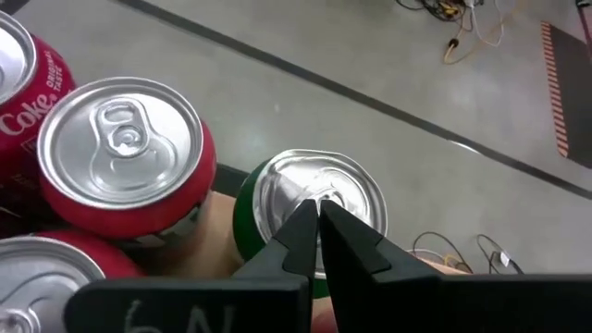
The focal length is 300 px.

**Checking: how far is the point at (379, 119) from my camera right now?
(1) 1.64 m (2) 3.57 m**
1

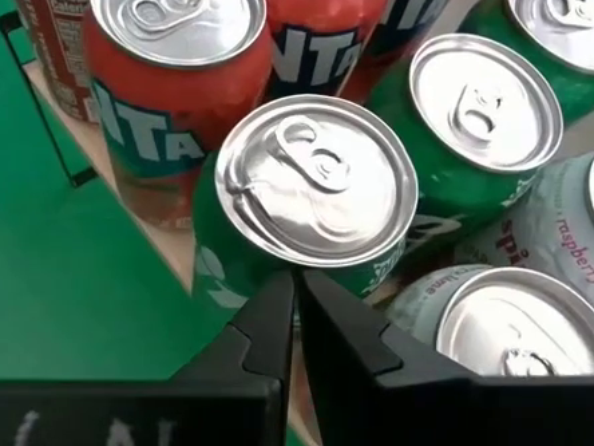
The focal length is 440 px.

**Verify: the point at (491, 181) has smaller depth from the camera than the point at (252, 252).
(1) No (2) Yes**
1

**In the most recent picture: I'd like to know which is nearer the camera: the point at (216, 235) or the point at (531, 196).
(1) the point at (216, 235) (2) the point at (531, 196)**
1

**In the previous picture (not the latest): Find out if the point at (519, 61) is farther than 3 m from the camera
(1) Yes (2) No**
2

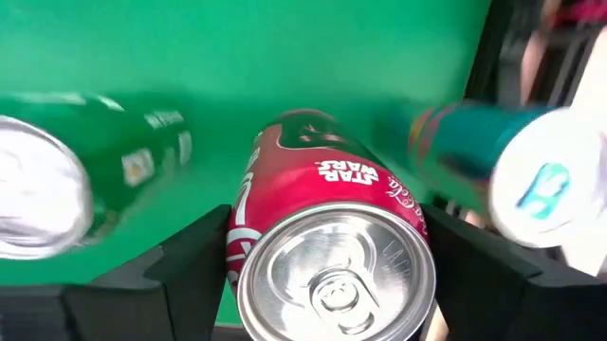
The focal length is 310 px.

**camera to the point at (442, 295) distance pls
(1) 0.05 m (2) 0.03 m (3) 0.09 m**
3

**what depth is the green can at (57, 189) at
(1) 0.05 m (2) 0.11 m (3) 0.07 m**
2

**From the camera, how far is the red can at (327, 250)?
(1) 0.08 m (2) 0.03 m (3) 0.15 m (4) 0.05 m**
1

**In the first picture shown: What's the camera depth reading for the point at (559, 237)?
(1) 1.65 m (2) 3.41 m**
1

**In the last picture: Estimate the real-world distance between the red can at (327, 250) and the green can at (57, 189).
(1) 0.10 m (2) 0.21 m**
1

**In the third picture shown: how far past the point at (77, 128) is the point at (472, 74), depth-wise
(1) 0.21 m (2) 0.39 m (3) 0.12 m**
3

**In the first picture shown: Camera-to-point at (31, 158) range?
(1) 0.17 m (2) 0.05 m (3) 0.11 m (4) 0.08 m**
3

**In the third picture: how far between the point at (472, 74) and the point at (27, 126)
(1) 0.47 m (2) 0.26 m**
2

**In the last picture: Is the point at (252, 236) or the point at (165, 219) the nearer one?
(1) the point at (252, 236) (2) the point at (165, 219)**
1

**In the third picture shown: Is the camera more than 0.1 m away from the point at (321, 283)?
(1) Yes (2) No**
2

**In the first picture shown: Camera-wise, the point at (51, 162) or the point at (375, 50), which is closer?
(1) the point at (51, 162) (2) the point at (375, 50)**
1

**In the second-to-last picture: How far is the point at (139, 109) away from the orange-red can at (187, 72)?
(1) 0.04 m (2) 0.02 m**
2

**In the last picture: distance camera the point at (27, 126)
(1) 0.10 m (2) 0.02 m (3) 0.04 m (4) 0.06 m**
1

